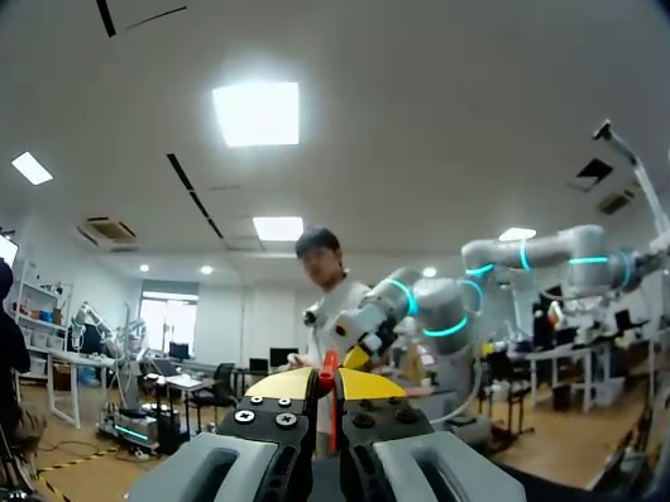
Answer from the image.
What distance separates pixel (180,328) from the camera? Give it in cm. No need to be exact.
Approx. 470cm.
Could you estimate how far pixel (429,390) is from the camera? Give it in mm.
Approx. 1591mm.
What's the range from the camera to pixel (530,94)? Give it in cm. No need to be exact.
Approx. 137cm.
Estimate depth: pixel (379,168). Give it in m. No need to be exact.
Approx. 2.37m.
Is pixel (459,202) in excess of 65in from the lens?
Yep.
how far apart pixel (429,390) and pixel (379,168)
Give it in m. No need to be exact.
Approx. 1.90m.
